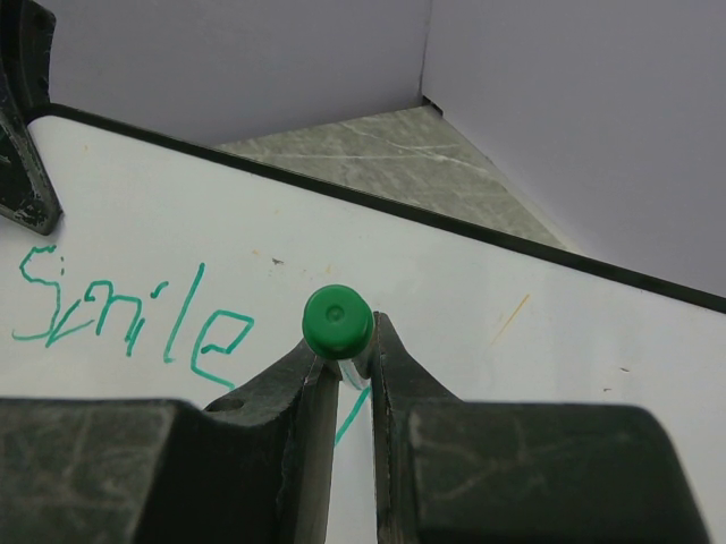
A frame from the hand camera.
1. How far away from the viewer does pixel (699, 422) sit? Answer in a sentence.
I'd estimate 173 millimeters.
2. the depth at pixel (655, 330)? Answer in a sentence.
That's 178 millimeters.
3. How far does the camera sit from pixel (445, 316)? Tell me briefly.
Estimated at 193 millimeters.
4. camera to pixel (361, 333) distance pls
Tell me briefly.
About 98 millimeters from the camera.
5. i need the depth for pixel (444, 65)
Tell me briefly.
Roughly 658 millimeters.
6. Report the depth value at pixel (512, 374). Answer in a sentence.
I'd say 187 millimeters.
